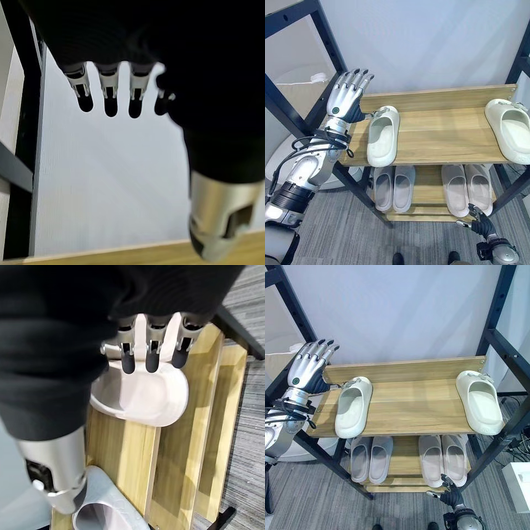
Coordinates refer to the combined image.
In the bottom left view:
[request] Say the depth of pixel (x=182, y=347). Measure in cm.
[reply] 14.2 cm.
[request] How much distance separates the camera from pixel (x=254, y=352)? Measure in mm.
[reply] 513 mm.
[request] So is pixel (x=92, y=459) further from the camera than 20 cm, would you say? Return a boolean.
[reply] True
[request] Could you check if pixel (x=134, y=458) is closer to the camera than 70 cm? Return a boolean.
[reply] True
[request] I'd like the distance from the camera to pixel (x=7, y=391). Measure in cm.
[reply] 4.4 cm.
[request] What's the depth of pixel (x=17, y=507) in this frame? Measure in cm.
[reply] 34.3 cm.
